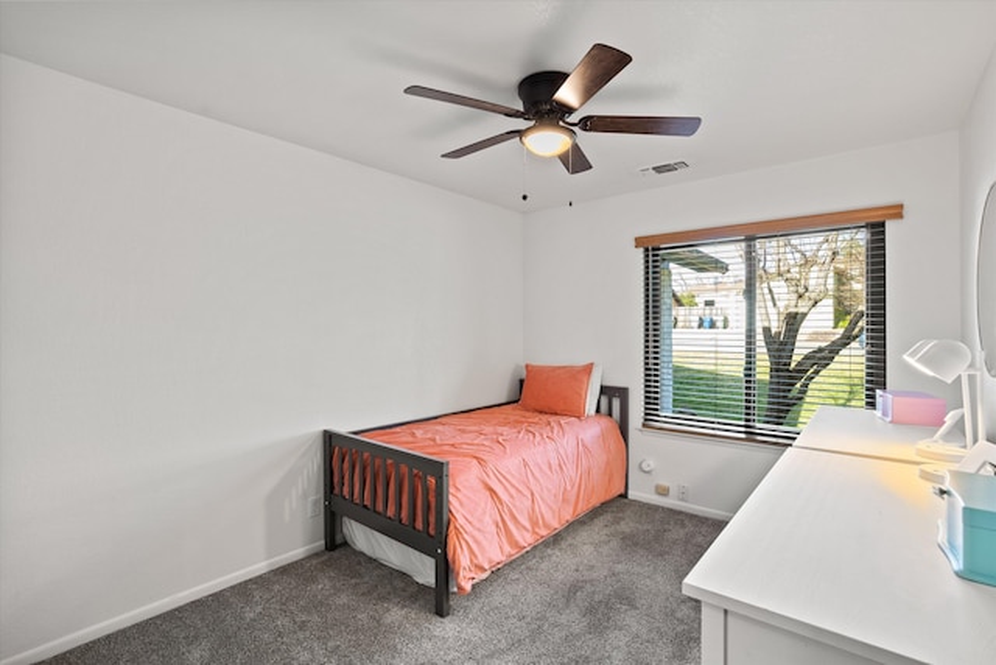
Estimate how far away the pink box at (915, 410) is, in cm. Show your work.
Endpoints: (875, 405), (947, 411)
Real size ≈ 34.5 cm
Size in the image = √((947 − 875)² + (411 − 405)²) = 72 px
Focal length ≈ 490 px
Depth = focal length × real size / size in the image = 490 × 34.5 / 72 = 234.8 cm
